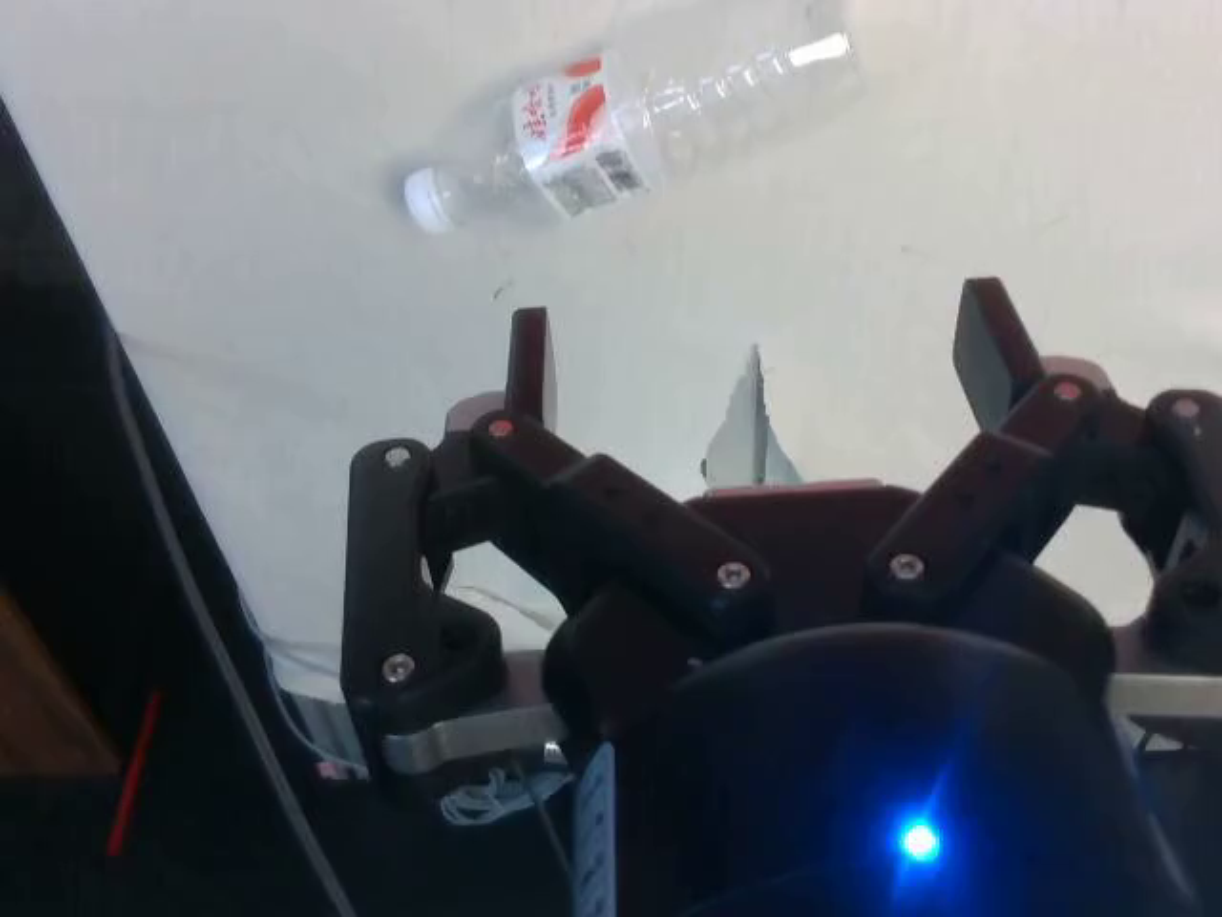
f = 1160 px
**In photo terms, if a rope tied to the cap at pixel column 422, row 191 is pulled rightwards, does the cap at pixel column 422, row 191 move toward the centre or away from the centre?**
Toward the centre.

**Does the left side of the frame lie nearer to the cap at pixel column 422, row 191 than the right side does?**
Yes.

